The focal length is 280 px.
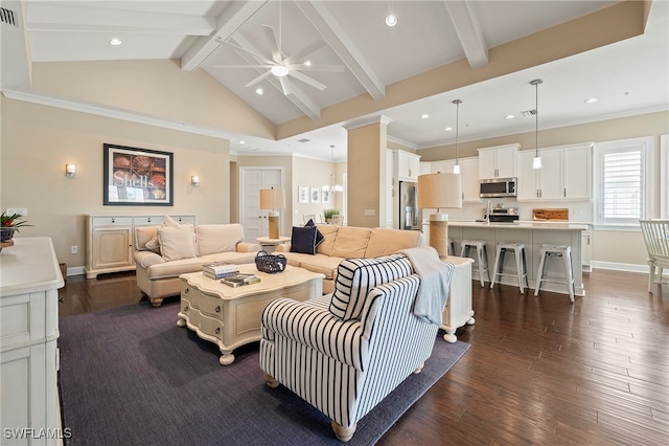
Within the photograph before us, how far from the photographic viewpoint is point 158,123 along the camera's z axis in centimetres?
566

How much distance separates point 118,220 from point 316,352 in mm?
5146

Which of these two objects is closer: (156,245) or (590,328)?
(590,328)

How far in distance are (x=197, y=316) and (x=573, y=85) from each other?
18.5 ft

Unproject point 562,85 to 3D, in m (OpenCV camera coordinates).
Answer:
(3.25, -1.96, 4.03)

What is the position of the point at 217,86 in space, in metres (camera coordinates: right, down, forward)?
(-2.50, -2.93, 6.08)

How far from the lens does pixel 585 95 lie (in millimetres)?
4418

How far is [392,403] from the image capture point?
1759 mm

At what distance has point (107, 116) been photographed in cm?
512

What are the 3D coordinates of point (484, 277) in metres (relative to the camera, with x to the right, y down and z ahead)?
(2.48, 0.91, 4.68)

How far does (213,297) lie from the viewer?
2361 mm

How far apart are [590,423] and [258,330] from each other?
226 centimetres

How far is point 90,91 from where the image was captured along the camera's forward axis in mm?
4695

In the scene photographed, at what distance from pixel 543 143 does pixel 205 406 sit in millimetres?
7263

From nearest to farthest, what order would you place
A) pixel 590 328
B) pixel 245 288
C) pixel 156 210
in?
pixel 245 288, pixel 590 328, pixel 156 210

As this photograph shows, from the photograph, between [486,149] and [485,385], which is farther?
[486,149]

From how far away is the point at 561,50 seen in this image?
125 inches

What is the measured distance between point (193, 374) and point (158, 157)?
5075mm

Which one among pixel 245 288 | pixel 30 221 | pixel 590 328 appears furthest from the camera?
pixel 30 221

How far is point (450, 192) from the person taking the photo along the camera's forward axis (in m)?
2.70

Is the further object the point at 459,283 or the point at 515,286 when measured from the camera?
the point at 515,286

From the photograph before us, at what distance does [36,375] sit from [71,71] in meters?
5.63

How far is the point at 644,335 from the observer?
268 centimetres
